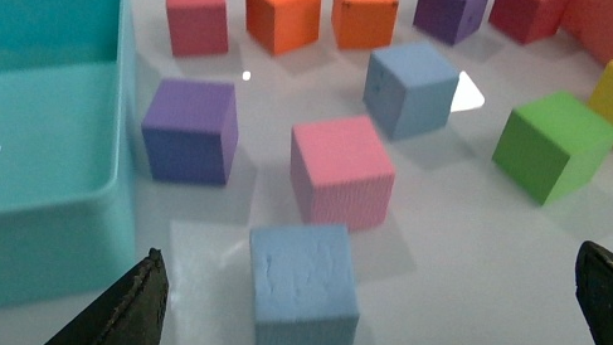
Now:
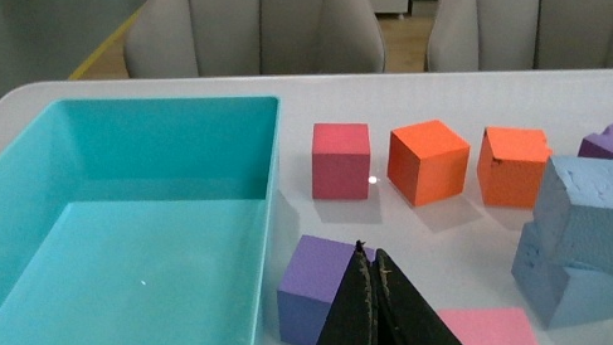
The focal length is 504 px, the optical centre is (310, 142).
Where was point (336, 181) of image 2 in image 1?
[195, 37]
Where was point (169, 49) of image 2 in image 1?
out of view
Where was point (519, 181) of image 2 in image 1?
[367, 22]
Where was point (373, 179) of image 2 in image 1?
[231, 33]
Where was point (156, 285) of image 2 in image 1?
[15, 150]
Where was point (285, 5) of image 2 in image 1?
out of view
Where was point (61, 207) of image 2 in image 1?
out of view
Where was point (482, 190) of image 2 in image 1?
[336, 35]
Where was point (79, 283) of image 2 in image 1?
out of view
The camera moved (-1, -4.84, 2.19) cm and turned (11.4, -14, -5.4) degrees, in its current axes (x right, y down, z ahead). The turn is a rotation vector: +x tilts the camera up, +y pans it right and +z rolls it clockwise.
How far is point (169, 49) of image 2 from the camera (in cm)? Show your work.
In image 1: out of view, so can't triangulate
Depth ~ 90.1 cm
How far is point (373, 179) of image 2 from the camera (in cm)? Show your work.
In image 1: (231, 33)
Lens distortion: small
Without the rotation = (231, 33) rotated by (-11.4, 14, 5.4) degrees = (361, 135)
Parallax in y = 135 - 179 = -44 px
Pixels from centre = 135 - 142 = -7 px
Depth = (focal length * move down - pixels from centre * move ahead) / parallax = (504 * (-4.84) - (-7) * 2.19) / (-44) = (-2439.36 - (-15.33)) / (-44) = -2424.03 / (-44) = 55.1 cm
